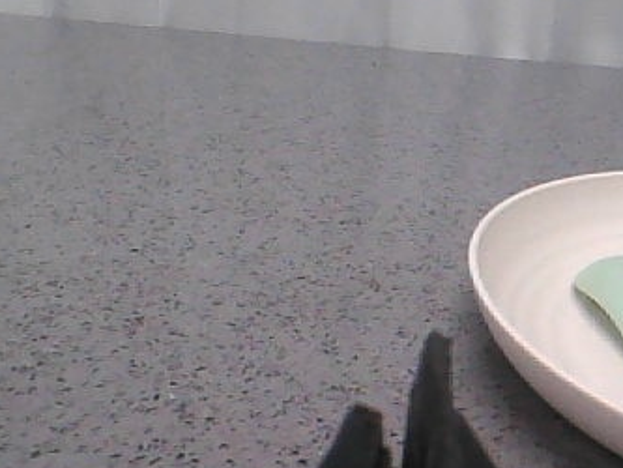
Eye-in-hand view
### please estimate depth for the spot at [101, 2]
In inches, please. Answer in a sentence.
From where the picture was taken, the spot at [101, 2] is about 29.6 in away.

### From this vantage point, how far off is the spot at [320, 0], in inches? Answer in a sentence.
The spot at [320, 0] is at a depth of 28.7 in.

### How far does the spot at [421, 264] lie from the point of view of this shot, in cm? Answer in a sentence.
In camera coordinates, the spot at [421, 264] has a depth of 36.3 cm.

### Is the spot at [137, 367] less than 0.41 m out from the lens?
yep

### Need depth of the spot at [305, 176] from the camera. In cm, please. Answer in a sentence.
From where the picture was taken, the spot at [305, 176] is about 45.0 cm away.

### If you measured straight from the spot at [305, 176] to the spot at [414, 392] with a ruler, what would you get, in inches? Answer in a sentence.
The distance separating the spot at [305, 176] and the spot at [414, 392] is roughly 12.9 in.

